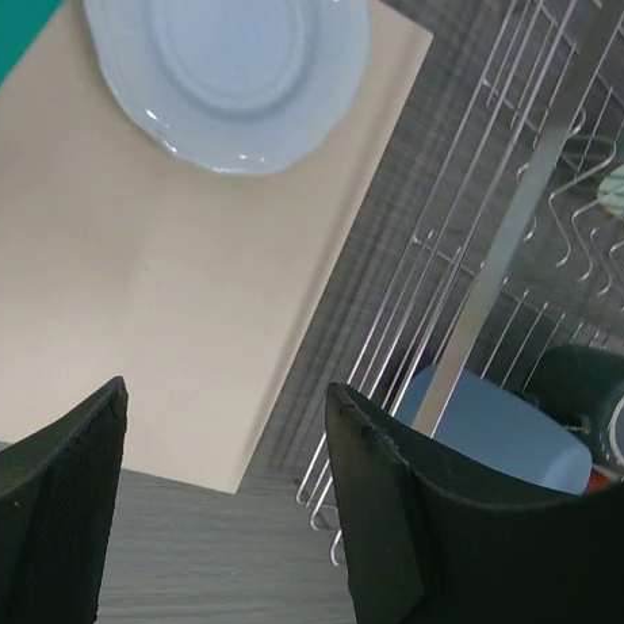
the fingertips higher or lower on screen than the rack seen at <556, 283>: lower
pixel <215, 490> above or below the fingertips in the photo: below
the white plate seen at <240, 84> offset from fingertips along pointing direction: 19.4 centimeters
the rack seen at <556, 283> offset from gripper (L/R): 28.3 centimeters right
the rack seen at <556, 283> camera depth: 46.7 centimeters
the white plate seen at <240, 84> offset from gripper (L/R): 0.3 centimeters right
